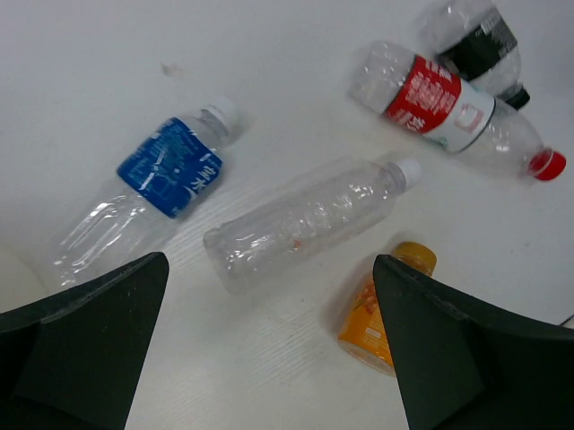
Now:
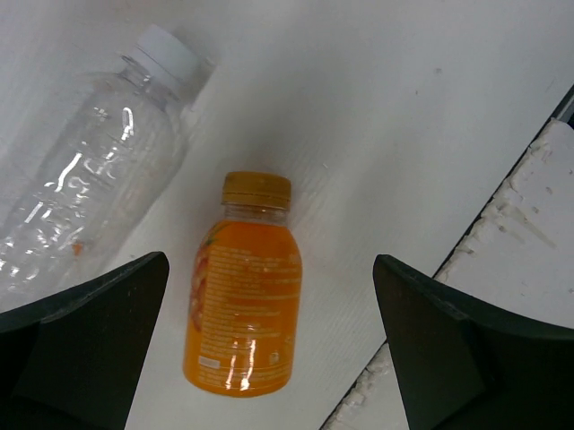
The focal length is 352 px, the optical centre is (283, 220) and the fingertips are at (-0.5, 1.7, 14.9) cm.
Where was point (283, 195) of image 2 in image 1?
[432, 265]
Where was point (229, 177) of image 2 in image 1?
[405, 243]
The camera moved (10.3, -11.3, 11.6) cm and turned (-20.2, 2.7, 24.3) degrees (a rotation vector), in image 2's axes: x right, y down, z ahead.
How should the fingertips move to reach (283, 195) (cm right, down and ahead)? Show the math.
Same point in image 1: (432, 265)
Lens distortion: small
Corrected for the turn = (432, 265) rotated by (20.2, -2.7, -24.3) degrees = (399, 79)
Parallax in x = 399 − 283 = 116 px
Pixels from centre = 399 − 283 = 116 px
Depth = (focal length × move right − pixels from centre × move ahead) / parallax = (352 × 10.3 − 116 × 11.6) / 116 = (3625.6 − 1345.6) / 116 = 2280 / 116 = 19.7 cm
Right of the camera = (x − centre x) × depth / focal length = (283 − 283) × 19.7 / 352 = 0.0 cm
Down from the camera = (y − centre y) × depth / focal length = (195 − 220) × 19.7 / 352 = -1.4 cm
From the fingertips = (right, down, depth) − fingertips = (0.0, -1.4, 19.7) − (-0.5, 1.7, 14.9) = (0.5, -3.1, 4.8) cm
If I closed now, would that point be between the fingertips? no
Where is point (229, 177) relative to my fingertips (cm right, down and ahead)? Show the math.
Same point in image 1: (405, 243)
Lens distortion: small
Corrected for the turn = (405, 243) rotated by (20.2, -2.7, -24.3) degrees = (366, 68)
Parallax in x = 366 − 229 = 137 px
Pixels from centre = 366 − 283 = 83 px
Depth = (focal length × move right − pixels from centre × move ahead) / parallax = (352 × 10.3 − 83 × 11.6) / 137 = (3625.6 − 962.8) / 137 = 2662.8 / 137 = 19.4 cm
Right of the camera = (x − centre x) × depth / focal length = (229 − 283) × 19.4 / 352 = -3.0 cm
Down from the camera = (y − centre y) × depth / focal length = (177 − 220) × 19.4 / 352 = -2.4 cm
From the fingertips = (right, down, depth) − fingertips = (-3.0, -2.4, 19.4) − (-0.5, 1.7, 14.9) = (-2.5, -4.1, 4.5) cm
If I closed now, would that point be between the fingertips? no
